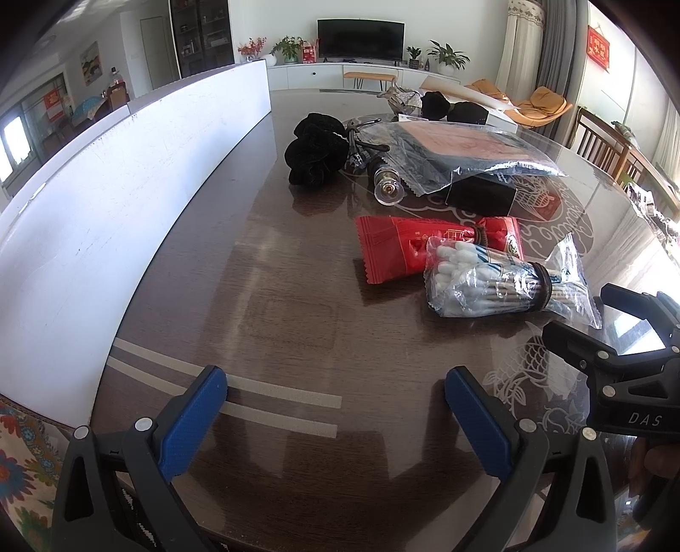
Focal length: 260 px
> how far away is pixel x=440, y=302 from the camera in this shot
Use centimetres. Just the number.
11.2
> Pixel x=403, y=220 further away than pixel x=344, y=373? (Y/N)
Y
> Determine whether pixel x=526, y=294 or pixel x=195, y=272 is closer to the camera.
pixel x=526, y=294
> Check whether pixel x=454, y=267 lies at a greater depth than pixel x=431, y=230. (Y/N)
N
